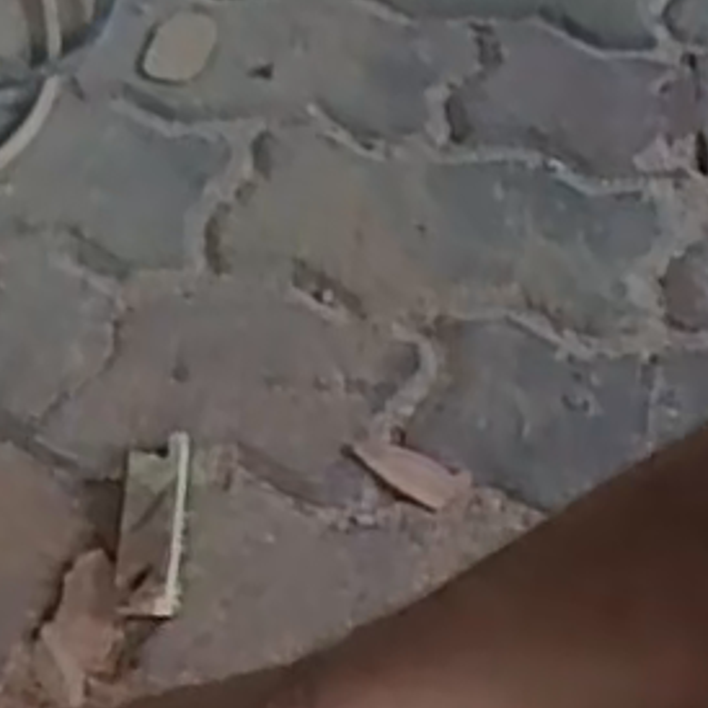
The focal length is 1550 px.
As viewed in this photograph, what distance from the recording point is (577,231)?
0.775 metres

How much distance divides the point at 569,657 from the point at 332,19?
584 millimetres

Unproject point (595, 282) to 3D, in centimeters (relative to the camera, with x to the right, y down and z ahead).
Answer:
(11.8, -3.5, 75.6)

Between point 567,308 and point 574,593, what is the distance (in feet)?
1.340

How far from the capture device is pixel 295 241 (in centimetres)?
75.6

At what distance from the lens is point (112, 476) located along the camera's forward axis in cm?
67.3

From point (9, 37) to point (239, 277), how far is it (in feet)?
0.687

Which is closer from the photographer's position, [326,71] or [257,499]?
[257,499]

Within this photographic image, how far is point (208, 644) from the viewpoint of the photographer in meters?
0.616

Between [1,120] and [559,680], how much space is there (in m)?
0.540

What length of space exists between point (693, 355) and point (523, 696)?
398 millimetres

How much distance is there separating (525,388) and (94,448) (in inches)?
7.72

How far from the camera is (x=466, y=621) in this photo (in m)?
0.361

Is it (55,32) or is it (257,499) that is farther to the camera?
(55,32)

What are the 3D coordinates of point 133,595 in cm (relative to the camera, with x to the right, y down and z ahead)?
(-9.0, 9.8, 62.7)

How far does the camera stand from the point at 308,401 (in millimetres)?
698

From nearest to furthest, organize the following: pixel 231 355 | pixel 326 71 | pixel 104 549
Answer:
pixel 104 549
pixel 231 355
pixel 326 71

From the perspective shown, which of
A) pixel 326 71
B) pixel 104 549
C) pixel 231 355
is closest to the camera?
pixel 104 549

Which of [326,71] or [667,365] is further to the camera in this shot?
[326,71]

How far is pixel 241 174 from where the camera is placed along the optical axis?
786 mm

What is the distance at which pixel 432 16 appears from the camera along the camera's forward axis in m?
0.866

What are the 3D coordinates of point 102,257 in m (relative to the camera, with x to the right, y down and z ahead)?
(-0.121, -0.047, 0.750)

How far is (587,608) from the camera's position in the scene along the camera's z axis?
0.346 metres
